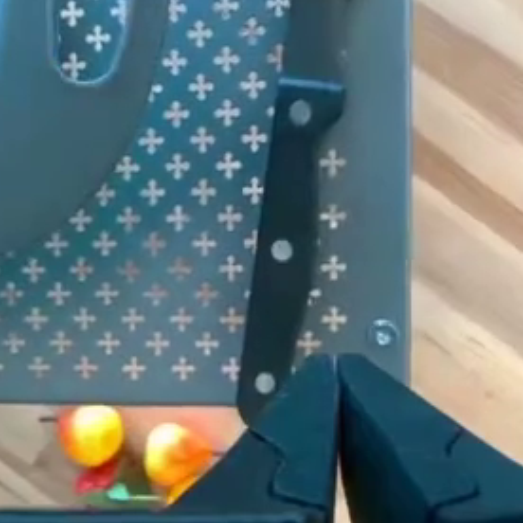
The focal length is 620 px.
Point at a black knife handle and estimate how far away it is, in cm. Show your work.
Pixel: (307, 99)
Edges: (257, 247), (315, 257)
Apparent size = √((315 - 257)² + (257 - 247)²) = 59 px
Real size ≈ 1.8 cm
Distance = focal length · real size / apparent size = 620 · 1.8 / 59 = 18.9 cm
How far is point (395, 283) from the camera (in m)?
0.19
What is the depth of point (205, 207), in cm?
19.0
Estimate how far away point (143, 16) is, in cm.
11.1
